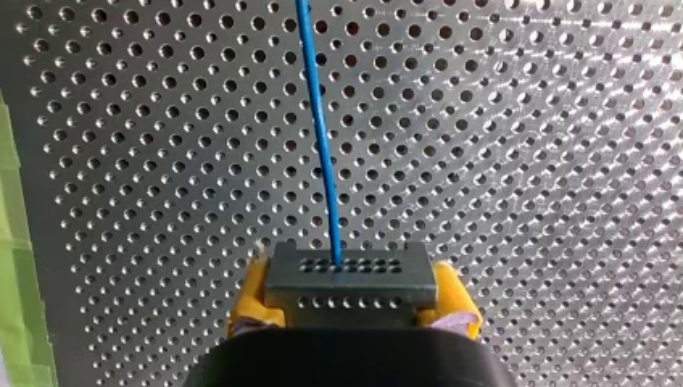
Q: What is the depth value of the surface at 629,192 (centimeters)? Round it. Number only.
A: 37
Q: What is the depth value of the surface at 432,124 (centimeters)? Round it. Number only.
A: 34
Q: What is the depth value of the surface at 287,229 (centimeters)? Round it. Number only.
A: 38
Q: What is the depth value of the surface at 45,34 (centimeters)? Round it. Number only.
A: 31
